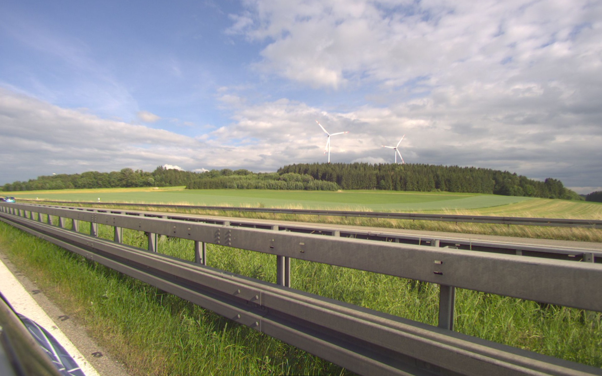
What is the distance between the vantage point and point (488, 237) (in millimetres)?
12156

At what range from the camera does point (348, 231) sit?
45.9 feet

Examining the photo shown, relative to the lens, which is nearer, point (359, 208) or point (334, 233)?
point (334, 233)

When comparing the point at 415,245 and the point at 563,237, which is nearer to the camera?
the point at 415,245

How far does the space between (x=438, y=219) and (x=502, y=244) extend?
4.82 metres

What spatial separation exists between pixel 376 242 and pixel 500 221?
6.36 m

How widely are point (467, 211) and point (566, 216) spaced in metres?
3.58

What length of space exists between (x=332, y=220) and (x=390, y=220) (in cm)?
354

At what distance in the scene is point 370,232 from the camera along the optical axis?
13.8 meters

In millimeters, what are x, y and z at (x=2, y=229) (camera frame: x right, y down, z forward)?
(-10754, 1446, 11106)

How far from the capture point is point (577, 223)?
11838mm

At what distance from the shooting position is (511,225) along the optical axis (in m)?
13.3

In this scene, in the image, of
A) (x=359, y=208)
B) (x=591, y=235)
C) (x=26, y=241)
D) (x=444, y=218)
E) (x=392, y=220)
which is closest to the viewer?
(x=26, y=241)

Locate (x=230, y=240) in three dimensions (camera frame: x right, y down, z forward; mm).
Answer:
(-2636, 1924, 11701)

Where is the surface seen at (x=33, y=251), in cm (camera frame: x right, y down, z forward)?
(-604, 139, 698)

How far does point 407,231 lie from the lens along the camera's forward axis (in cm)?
1439

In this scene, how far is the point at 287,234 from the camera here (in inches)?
531

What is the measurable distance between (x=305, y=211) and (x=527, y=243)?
12.2 meters

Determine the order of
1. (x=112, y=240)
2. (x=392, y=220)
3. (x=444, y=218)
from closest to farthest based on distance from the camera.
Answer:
(x=112, y=240) < (x=444, y=218) < (x=392, y=220)

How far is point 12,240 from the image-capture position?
8636mm

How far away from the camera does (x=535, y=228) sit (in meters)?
12.6

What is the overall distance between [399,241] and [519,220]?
586 cm

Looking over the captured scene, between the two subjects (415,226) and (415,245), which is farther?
(415,226)
